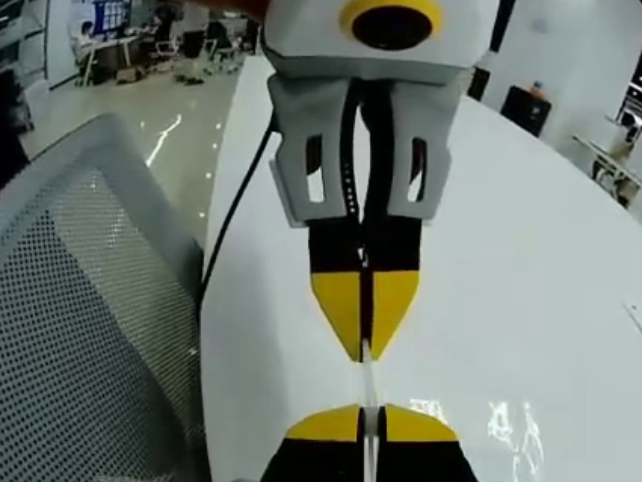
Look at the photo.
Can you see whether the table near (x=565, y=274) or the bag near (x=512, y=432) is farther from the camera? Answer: The table.
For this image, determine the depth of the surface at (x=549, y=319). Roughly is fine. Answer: ~30 cm.
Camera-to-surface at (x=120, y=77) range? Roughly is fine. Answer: ~388 cm.
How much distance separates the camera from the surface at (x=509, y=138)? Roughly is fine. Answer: ~96 cm.
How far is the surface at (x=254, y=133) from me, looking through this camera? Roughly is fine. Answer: ~56 cm.
